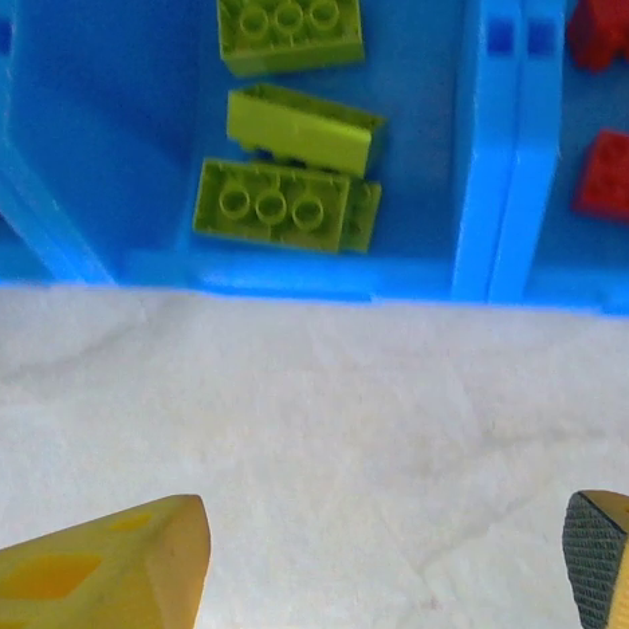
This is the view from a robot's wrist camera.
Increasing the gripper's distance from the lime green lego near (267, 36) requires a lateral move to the right.
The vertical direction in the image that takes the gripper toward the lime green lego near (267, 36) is up.
